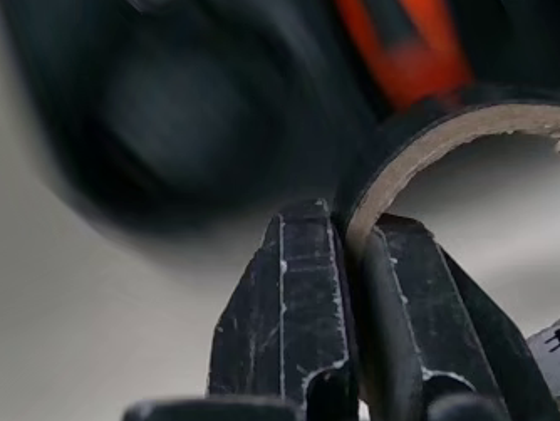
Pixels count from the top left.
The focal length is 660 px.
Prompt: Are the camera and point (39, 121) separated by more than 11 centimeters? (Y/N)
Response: Y

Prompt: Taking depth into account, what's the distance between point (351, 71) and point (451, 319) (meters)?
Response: I'd say 0.110 meters.

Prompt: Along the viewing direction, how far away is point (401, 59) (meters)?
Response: Roughly 0.165 meters.

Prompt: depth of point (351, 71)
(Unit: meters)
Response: Point (351, 71) sits about 0.168 meters away.

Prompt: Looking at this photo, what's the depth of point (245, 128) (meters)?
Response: It's about 0.172 meters away.

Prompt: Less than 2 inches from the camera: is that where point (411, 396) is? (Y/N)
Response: N

